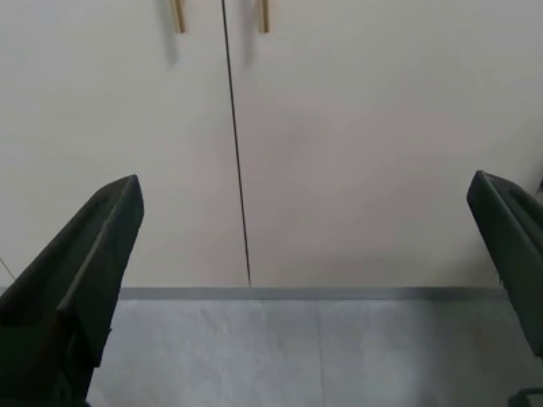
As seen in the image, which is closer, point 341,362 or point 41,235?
point 41,235

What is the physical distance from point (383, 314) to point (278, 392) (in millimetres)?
250

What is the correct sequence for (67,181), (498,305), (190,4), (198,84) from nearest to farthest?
(190,4) → (198,84) → (67,181) → (498,305)

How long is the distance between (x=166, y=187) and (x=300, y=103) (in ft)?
0.710

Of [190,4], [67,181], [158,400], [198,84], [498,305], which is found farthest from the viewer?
[498,305]

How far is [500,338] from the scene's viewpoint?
80.3 cm

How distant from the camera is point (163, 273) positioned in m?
0.732

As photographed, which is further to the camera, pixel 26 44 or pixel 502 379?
pixel 502 379

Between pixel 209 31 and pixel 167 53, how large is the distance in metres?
0.052

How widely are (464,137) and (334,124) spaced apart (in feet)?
0.540

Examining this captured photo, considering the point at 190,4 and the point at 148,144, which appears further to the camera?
the point at 148,144

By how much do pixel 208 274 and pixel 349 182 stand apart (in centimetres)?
29.0

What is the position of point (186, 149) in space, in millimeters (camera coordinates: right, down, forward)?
(-106, -67, 558)

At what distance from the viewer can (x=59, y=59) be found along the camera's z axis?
1.545 ft

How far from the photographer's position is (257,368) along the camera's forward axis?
773 millimetres

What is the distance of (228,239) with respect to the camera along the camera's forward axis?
0.679 m

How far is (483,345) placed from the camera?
795 millimetres

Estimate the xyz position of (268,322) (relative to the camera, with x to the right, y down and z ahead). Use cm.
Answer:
(-0.7, 22.3, 83.8)

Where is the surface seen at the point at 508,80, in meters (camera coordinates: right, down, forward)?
(0.265, -0.138, 0.495)

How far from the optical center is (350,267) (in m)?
0.732

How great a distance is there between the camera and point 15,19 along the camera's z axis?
44.2 centimetres

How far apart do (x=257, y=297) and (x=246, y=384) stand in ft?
0.548

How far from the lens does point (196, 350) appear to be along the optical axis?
79.8 centimetres
